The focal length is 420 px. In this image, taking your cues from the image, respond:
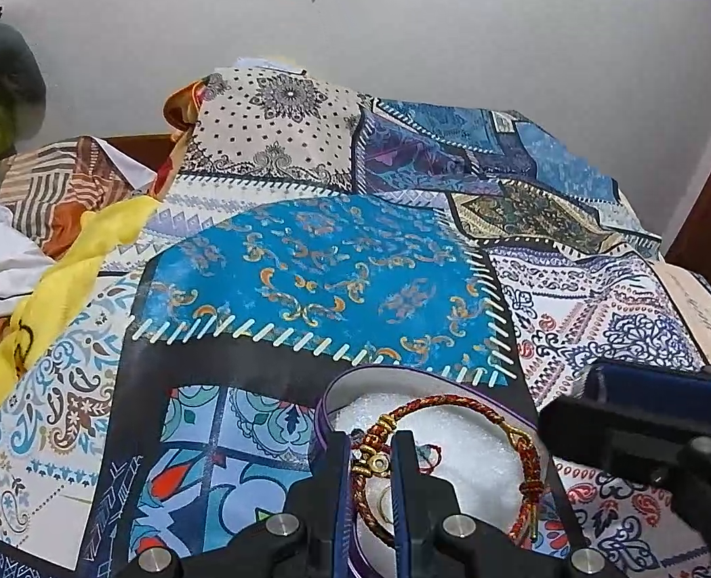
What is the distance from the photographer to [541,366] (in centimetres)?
24.1

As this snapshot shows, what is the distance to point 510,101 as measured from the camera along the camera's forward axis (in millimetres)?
1398

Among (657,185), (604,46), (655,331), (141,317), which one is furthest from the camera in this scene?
(657,185)

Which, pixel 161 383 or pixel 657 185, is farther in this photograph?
pixel 657 185

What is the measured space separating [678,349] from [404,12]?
4.445ft

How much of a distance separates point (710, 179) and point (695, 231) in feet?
1.004

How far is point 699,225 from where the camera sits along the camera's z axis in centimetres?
161.1

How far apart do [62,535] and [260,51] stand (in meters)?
1.409

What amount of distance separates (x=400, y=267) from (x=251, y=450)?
162mm

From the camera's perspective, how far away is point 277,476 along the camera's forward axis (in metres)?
0.159

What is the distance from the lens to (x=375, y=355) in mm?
220

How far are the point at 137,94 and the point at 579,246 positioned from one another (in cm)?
142.7

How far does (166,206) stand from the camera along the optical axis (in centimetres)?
43.6

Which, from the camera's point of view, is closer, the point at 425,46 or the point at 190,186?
the point at 190,186

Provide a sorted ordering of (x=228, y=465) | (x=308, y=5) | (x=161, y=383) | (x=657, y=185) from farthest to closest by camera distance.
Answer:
(x=657, y=185) → (x=308, y=5) → (x=161, y=383) → (x=228, y=465)

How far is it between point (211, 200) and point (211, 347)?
1.011 ft

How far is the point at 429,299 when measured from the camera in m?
0.263

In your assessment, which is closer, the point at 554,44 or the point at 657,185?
the point at 554,44

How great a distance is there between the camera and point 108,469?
0.157 metres

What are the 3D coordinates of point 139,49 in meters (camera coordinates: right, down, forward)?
(-0.722, -0.828, 1.098)

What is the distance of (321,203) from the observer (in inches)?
13.55

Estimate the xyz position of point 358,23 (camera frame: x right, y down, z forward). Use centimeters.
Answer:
(-0.1, -88.5, 117.9)

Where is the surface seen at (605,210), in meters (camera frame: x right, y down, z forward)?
(0.439, -0.153, 0.638)
